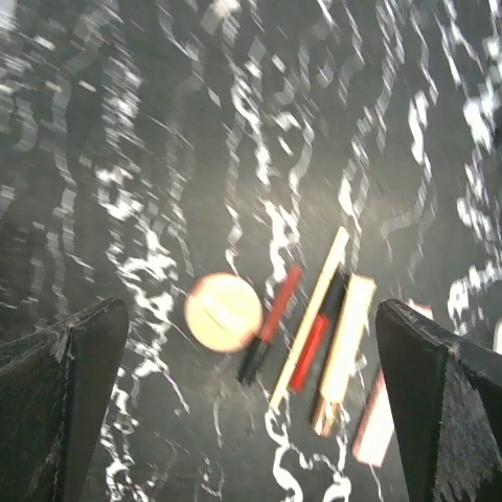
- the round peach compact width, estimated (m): 0.059
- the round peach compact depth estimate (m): 0.353
